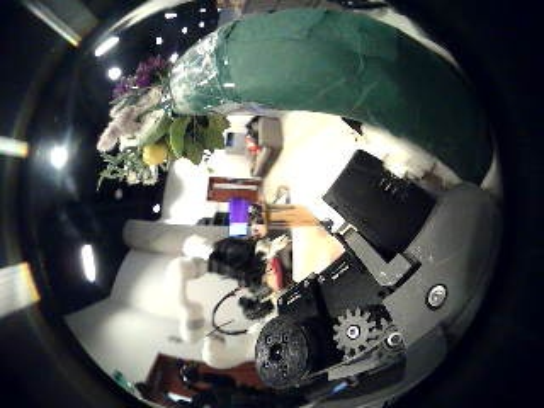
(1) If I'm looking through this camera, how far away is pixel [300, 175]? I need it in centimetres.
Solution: Around 84.0 centimetres.
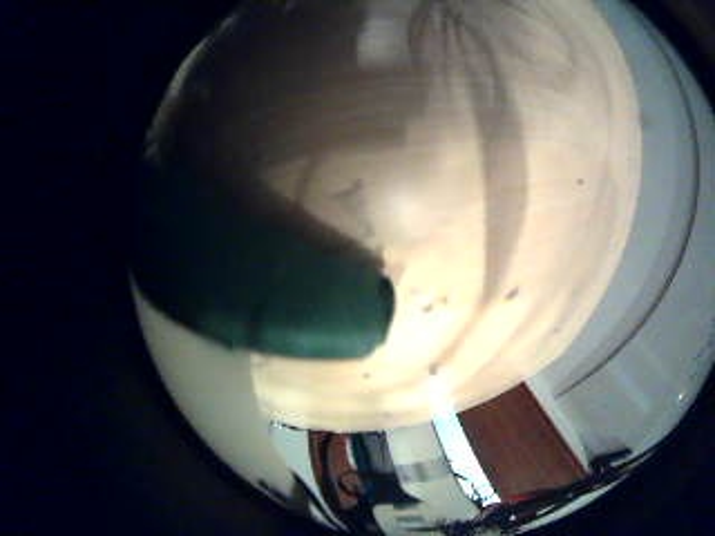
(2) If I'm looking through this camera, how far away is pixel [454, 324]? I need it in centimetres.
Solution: Around 5.7 centimetres.
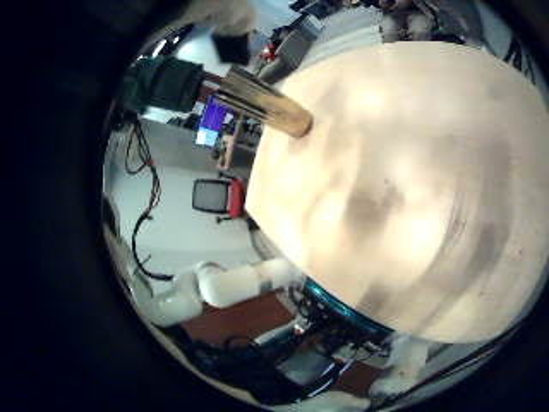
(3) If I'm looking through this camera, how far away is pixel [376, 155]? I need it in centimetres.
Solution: Around 25.8 centimetres.
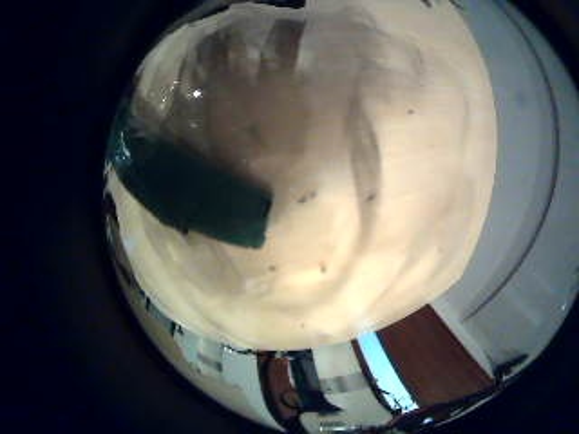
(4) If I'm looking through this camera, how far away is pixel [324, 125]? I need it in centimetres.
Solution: Around 5.9 centimetres.
